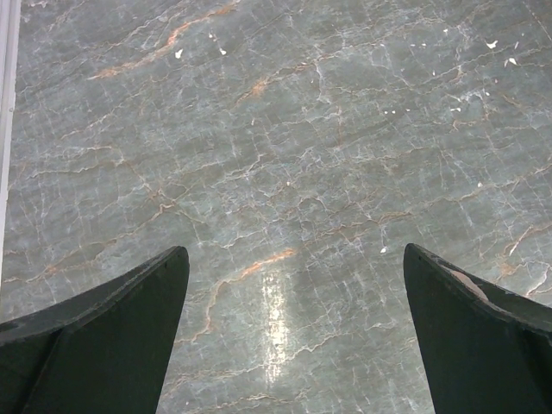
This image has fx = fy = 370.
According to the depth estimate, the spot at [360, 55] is 36 centimeters from the camera.
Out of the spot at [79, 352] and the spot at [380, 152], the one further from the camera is the spot at [380, 152].
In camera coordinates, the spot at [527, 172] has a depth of 32 centimeters.
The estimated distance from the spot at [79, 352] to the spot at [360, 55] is 36 centimeters.
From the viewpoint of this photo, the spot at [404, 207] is 33 centimeters away.
